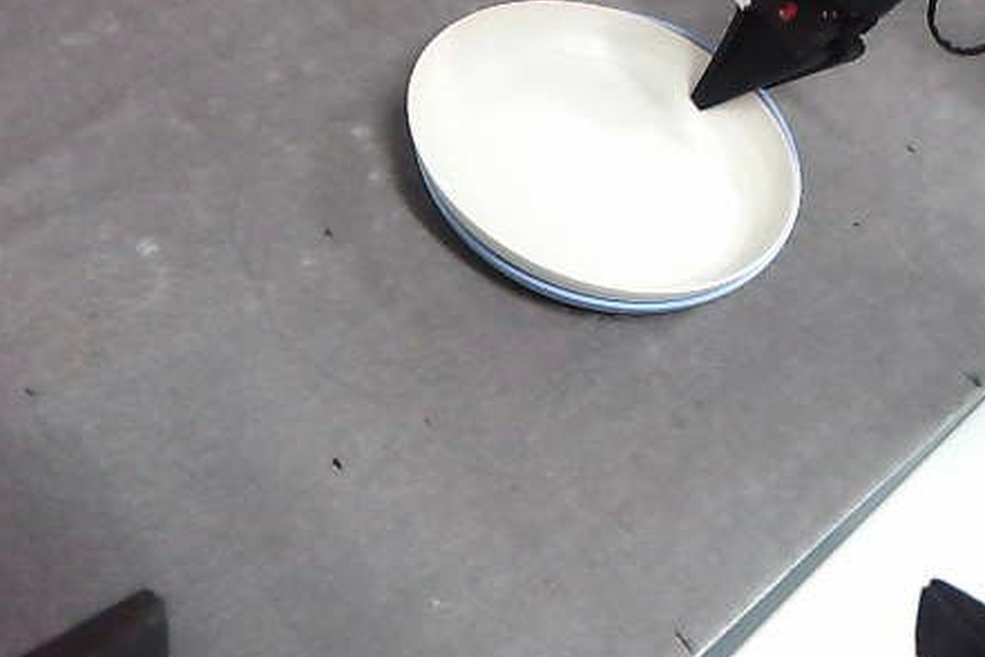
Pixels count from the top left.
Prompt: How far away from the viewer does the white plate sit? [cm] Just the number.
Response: 53.4

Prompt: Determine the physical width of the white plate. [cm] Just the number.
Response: 20.2

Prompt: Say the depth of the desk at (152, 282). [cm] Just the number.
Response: 44.7

